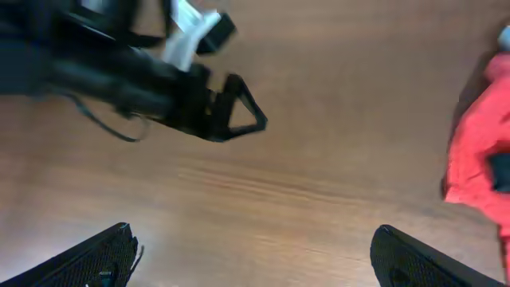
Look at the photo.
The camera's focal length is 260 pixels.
end effector tip to the red garment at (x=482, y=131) distance - 38.2 cm
